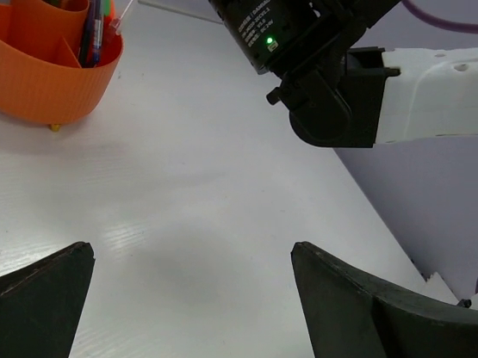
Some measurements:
end effector tip to the orange cup located at <39, 26> distance:
10.9 inches
the blue pen located at <97, 27> ahead of fingertips along the gripper's axis:
10.6 inches
the blue pen located at <97, 27> lateral offset from jaws:
3.9 inches to the left
